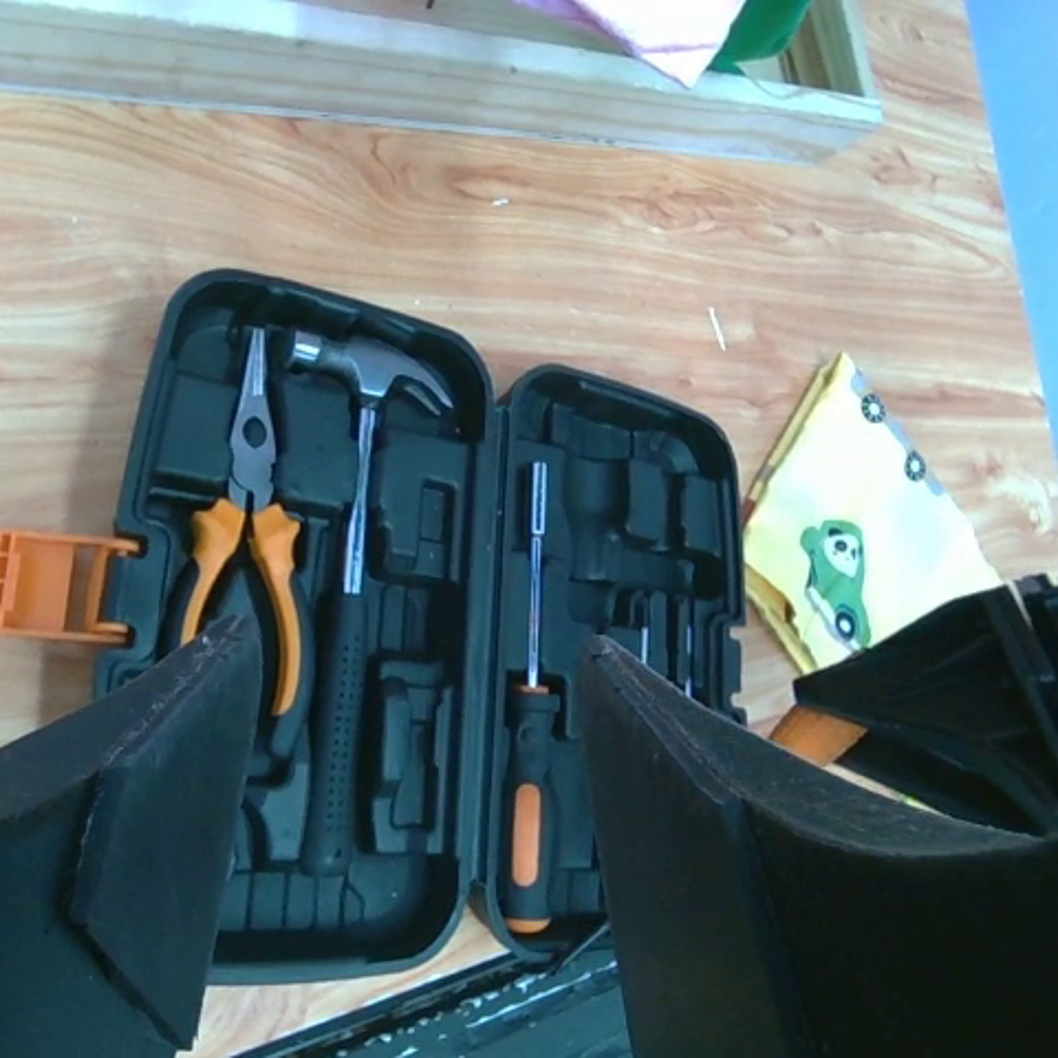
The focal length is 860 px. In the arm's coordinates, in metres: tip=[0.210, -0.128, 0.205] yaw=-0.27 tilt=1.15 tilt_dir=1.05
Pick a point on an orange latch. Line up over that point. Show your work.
Orange latch: at (45, 574)
Going straight down, the gripper lands at: (163, 681)
Error right in the image ≈ -0.046 m
Error up in the image ≈ 0.035 m
Image right, in the arm's axes = (cos(yaw), sin(yaw)) = (cos(-0.27), sin(-0.27)) = (0.964, -0.267)
Image up, in the arm's axes = (-sin(yaw), cos(yaw)) = (0.267, 0.964)
Move = error right × image right + error up × image up = -0.046 × (0.964, -0.267) + 0.035 × (0.267, 0.964) = (-0.035, 0.046) m
New position = tip + move = (0.210, -0.128) + (-0.035, 0.046) = (0.175, -0.082) m
Length of the move = √((-0.035)² + 0.046²) = 0.058 m
Lined up already (within 0.02 m)? 0.058 ≥ 0.02, so no
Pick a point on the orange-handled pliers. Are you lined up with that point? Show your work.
Orange-handled pliers: at (217, 527)
Going straight down, the gripper lands at: (163, 681)
Error right in the image ≈ 0.009 m
Error up in the image ≈ 0.054 m
Image right, in the arm's axes = (cos(yaw), sin(yaw)) = (cos(-0.27), sin(-0.27)) = (0.964, -0.267)
Image up, in the arm's axes = (-sin(yaw), cos(yaw)) = (0.267, 0.964)
Move = error right × image right + error up × image up = 0.009 × (0.964, -0.267) + 0.054 × (0.267, 0.964) = (0.023, 0.050) m
New position = tip + move = (0.210, -0.128) + (0.023, 0.050) = (0.233, -0.078) m
Length of the move = √(0.023² + 0.050²) = 0.055 m
Lined up (within 0.02 m)? 0.055 ≥ 0.02, so no
